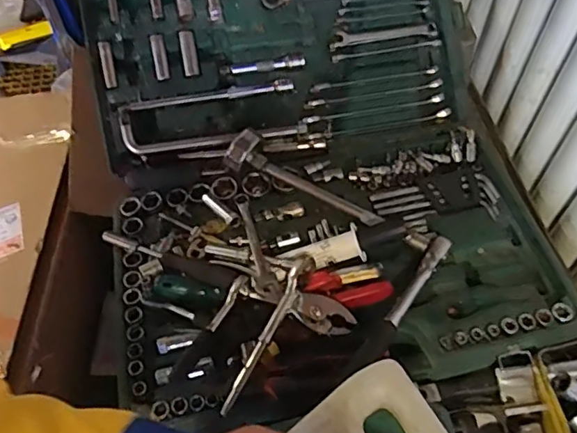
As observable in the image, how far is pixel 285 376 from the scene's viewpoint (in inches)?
22.83

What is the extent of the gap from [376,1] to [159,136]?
0.39m

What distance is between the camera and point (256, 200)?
74.8cm

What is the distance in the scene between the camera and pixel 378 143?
80.0 cm

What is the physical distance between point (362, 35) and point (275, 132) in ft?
0.66

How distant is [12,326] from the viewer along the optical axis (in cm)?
98.1

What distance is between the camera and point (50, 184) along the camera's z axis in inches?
48.66

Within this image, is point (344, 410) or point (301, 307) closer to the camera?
point (344, 410)

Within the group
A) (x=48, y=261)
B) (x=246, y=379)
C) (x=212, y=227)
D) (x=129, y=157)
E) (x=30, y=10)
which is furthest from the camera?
(x=30, y=10)

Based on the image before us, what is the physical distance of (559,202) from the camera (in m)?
0.78

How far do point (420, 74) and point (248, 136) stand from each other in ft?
1.00

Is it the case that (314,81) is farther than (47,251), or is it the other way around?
(47,251)

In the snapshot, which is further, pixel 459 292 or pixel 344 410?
pixel 459 292

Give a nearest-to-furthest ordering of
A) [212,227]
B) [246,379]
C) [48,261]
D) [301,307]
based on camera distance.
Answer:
[246,379]
[301,307]
[212,227]
[48,261]

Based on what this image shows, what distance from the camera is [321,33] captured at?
828mm

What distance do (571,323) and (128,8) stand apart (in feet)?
2.34

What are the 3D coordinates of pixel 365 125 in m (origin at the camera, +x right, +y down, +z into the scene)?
(0.118, -0.139, 0.836)

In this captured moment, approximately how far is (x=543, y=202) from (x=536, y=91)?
0.541 feet

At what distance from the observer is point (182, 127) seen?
0.79m

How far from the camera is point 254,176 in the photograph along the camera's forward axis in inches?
29.89

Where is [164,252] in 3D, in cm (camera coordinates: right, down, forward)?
(-15.4, 4.4, 68.9)

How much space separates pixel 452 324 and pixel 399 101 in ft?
1.20

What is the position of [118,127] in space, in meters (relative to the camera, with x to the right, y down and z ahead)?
(-0.240, -0.126, 0.784)
